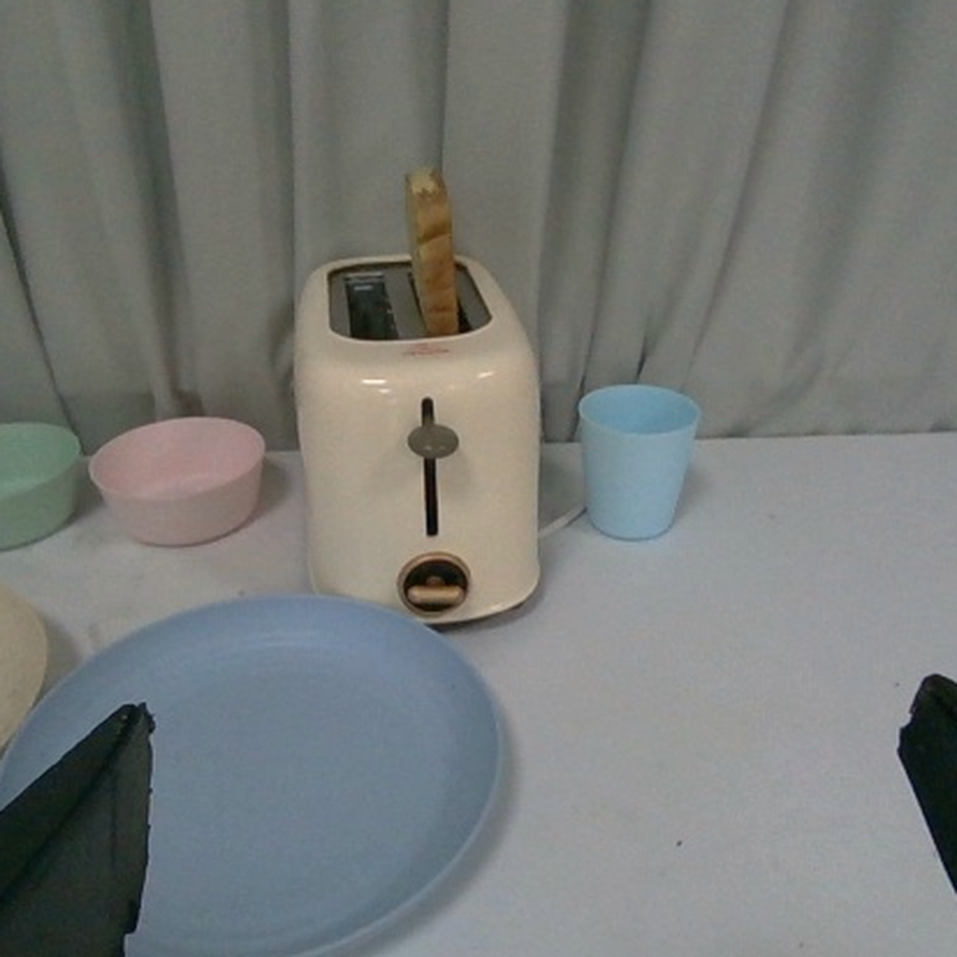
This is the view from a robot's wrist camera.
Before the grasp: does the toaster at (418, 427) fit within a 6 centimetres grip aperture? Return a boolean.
false
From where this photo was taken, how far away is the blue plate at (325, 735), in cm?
I'd say 45.4 centimetres.
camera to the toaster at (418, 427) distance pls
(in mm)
458 millimetres or so.
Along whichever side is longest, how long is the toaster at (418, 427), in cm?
Roughly 18.8 centimetres at its longest.
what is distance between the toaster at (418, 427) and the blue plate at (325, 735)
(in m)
0.158 metres
